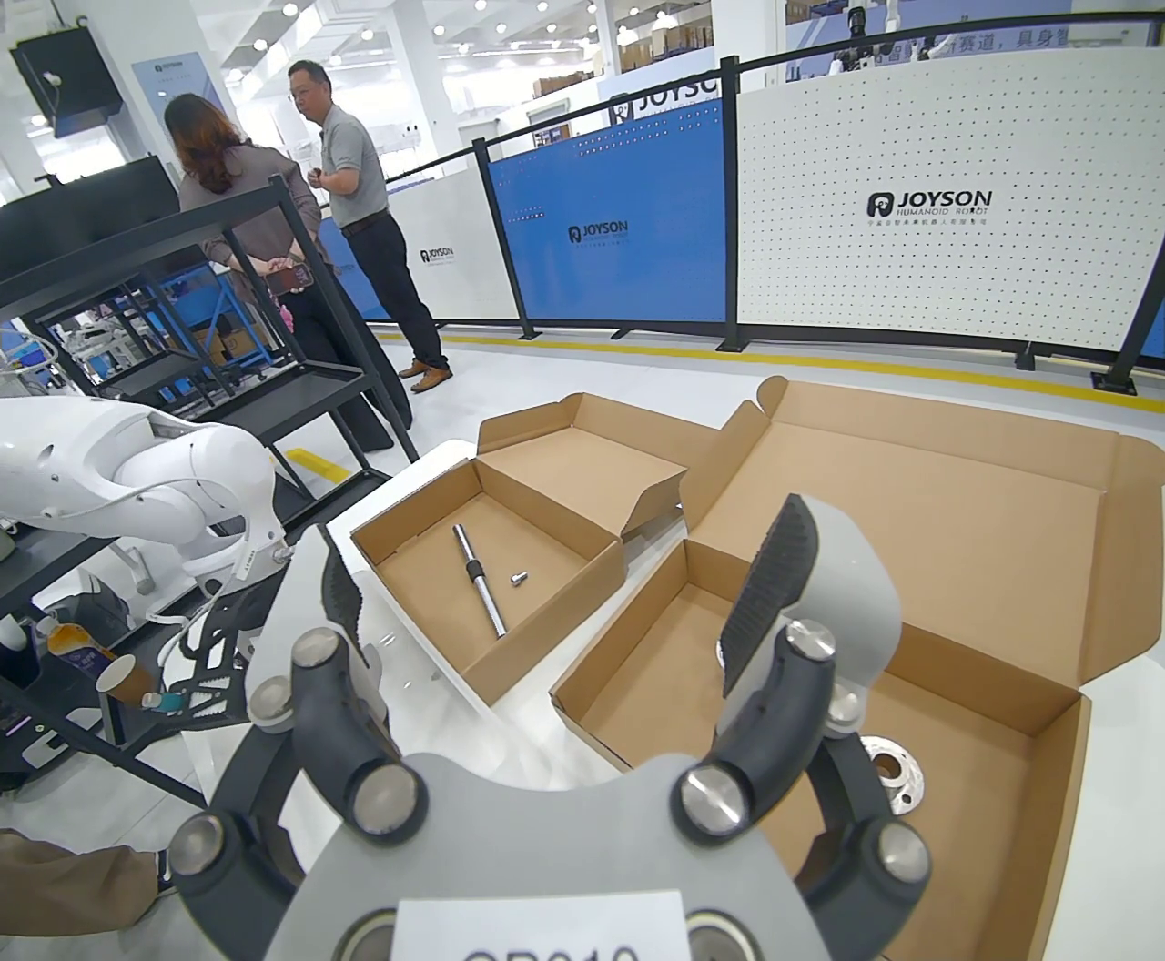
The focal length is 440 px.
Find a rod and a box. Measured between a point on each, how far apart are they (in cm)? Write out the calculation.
Rod: pixel (475, 571), depth ≈ 54.3 cm
Box: pixel (515, 529), depth ≈ 60.3 cm
Offset across the image ≈ 6.1 cm
Depth offset = 60.3 - 54.3 = 6.0 cm
Distance = sqrt(offset across the image^2 + depth offset^2) = sqrt(6.1^2 + 6.0^2) = 8.6 cm
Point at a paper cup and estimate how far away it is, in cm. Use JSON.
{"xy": [127, 682], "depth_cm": 66.2}
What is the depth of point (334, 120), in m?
1.682
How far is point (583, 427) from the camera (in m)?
0.727
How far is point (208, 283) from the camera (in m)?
2.193
